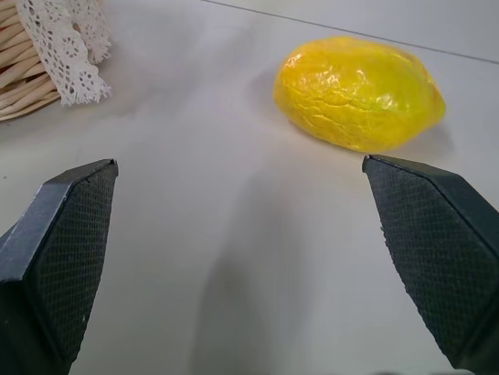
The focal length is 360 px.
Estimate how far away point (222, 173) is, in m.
0.174
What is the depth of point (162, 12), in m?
0.320
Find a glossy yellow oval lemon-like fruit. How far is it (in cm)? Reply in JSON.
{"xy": [361, 95], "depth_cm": 15.9}
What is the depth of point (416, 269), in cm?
7.7
